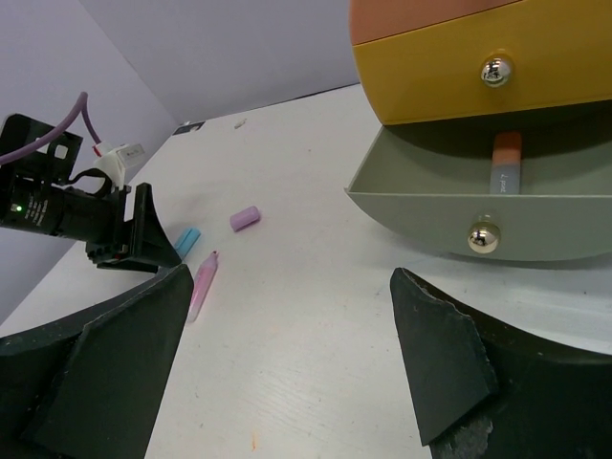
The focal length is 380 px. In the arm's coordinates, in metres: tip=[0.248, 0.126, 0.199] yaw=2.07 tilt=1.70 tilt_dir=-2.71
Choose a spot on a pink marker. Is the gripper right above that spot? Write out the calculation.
Pink marker: at (207, 270)
Going straight down, the gripper lands at: (414, 433)
Error right in the picture ≈ -0.220 m
Error up in the picture ≈ 0.224 m
Picture right, in the arm's axes = (cos(yaw), sin(yaw)) = (cos(2.07), sin(2.07)) = (-0.479, 0.878)
Picture up, in the arm's axes = (-sin(yaw), cos(yaw)) = (-0.878, -0.479)
Move = error right × picture right + error up × picture up = -0.220 × (-0.479, 0.878) + 0.224 × (-0.878, -0.479) = (-0.091, -0.300) m
Target = tip + move = (0.248, 0.126) + (-0.091, -0.300) = (0.157, -0.174) m
Length of the move = √((-0.091)² + (-0.300)²) = 0.313 m
Lined up (within 0.02 m)? 0.313 ≥ 0.02, so no
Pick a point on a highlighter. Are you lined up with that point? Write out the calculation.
Highlighter: at (509, 142)
Going straight down, the gripper lands at: (414, 433)
Error right in the picture ≈ 0.146 m
Error up in the picture ≈ 0.214 m
Picture right, in the arm's axes = (cos(yaw), sin(yaw)) = (cos(2.07), sin(2.07)) = (-0.479, 0.878)
Picture up, in the arm's axes = (-sin(yaw), cos(yaw)) = (-0.878, -0.479)
Move = error right × picture right + error up × picture up = 0.146 × (-0.479, 0.878) + 0.214 × (-0.878, -0.479) = (-0.258, 0.026) m
Target = tip + move = (0.248, 0.126) + (-0.258, 0.026) = (-0.010, 0.152) m
Length of the move = √((-0.258)² + 0.026²) = 0.259 m
Lined up (within 0.02 m)? 0.259 ≥ 0.02, so no
